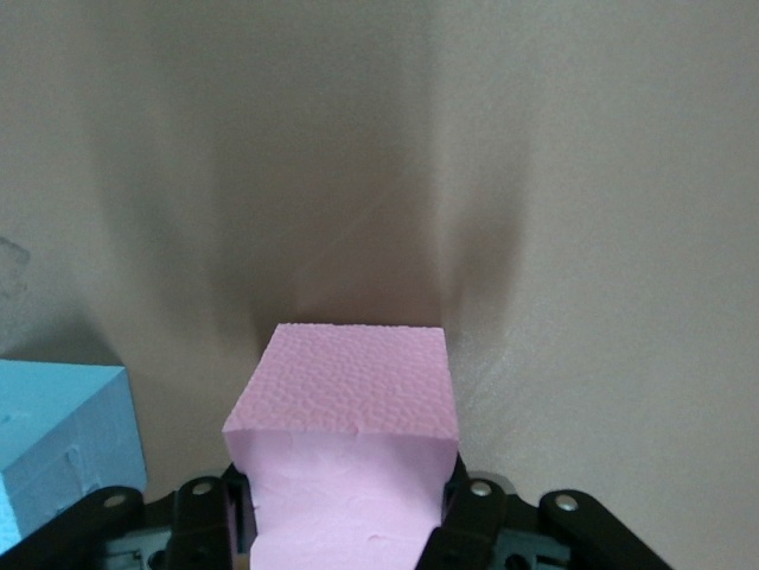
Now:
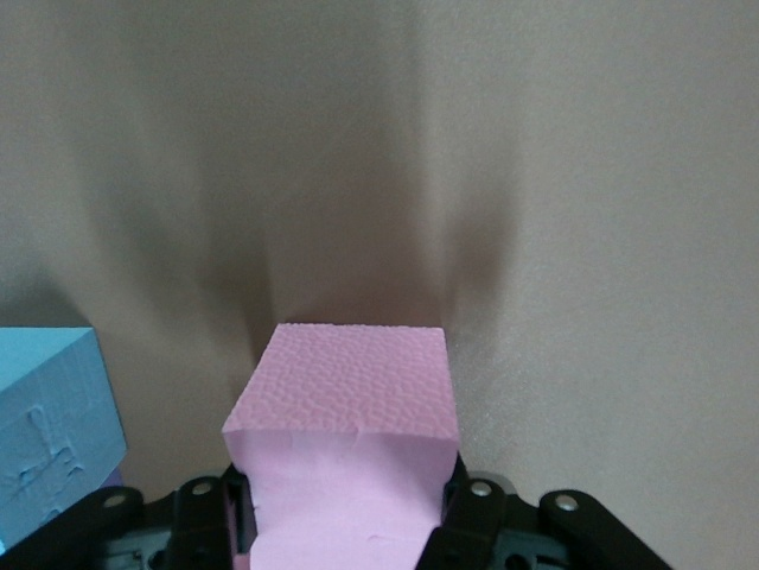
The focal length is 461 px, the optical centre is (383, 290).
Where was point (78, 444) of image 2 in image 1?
[106, 480]
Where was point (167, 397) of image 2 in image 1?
[191, 435]
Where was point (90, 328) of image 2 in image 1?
[122, 367]
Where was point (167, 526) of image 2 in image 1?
on the gripper
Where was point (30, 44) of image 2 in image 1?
[92, 113]
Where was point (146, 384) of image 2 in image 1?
[171, 422]
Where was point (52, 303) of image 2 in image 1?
[88, 343]
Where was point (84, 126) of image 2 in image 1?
[134, 186]
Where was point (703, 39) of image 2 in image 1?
[712, 143]
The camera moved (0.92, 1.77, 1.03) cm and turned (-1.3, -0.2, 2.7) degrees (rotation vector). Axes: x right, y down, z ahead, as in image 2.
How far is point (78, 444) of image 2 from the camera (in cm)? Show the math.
Match in image 1: (106, 480)
Lens distortion: small
Without the rotation = (106, 480) rotated by (1.3, 0.2, -2.7) degrees = (120, 480)
Parallax in x = 120 − 78 = 42 px
Pixels from centre = 120 − 383 = -263 px
Depth = (focal length × move right − pixels from centre × move ahead) ÷ parallax = (461 × 0.92 − (-263) × 1.03) ÷ 42 = (424.12 − (-270.89)) ÷ 42 = 695.01 ÷ 42 = 16.5 cm
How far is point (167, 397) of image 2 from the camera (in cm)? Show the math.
Match in image 1: (191, 435)
Lens distortion: small
Without the rotation = (191, 435) rotated by (1.3, 0.2, -2.7) degrees = (201, 432)
Parallax in y = 432 − 397 = 35 px
Pixels from centre = 432 − 290 = 142 px
Depth = (focal length × move down − pixels from centre × move ahead) ÷ parallax = (461 × 1.77 − 142 × 1.03) ÷ 35 = (815.97 − 146.26) ÷ 35 = 669.71 ÷ 35 = 19.1 cm
